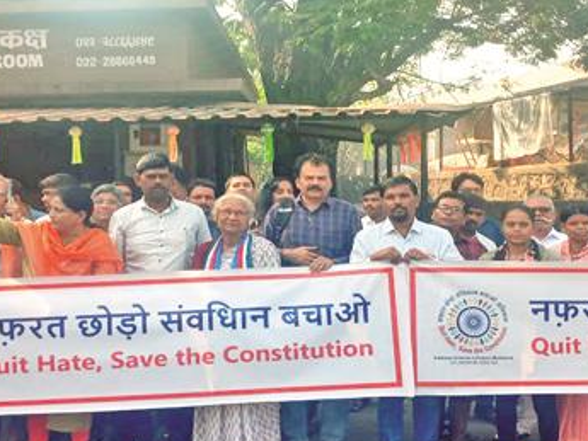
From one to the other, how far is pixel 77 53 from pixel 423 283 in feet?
24.4

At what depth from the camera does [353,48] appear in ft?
39.9

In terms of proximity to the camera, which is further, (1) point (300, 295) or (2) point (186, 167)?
(2) point (186, 167)

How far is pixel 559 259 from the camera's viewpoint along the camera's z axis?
15.0 ft

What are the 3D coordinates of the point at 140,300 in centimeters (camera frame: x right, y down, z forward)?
(-82, 43, 418)

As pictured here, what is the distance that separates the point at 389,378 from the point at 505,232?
106 cm

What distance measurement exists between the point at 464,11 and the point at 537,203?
29.2ft

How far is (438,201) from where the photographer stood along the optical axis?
5064mm

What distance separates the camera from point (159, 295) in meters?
4.19

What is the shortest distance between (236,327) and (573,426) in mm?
1933

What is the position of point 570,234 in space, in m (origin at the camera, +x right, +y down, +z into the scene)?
(1.63, 0.08, 4.70)

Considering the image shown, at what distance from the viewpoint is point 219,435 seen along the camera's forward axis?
4150mm

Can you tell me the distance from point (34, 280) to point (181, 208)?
0.94 m

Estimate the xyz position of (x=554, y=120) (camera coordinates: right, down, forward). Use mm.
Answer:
(5093, -1969, 15493)

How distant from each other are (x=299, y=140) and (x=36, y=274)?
9.31 m

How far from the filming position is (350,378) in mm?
4249

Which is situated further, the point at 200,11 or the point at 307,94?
the point at 307,94

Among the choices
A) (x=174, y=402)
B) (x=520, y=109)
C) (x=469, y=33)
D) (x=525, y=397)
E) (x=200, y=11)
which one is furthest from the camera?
(x=520, y=109)

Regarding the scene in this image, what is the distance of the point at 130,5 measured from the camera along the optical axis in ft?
33.7

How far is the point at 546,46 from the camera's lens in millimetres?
13706

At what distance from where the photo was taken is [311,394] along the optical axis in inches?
165

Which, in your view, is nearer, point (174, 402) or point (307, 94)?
point (174, 402)

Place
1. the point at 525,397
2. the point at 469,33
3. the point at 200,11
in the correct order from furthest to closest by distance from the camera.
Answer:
the point at 469,33 > the point at 200,11 > the point at 525,397
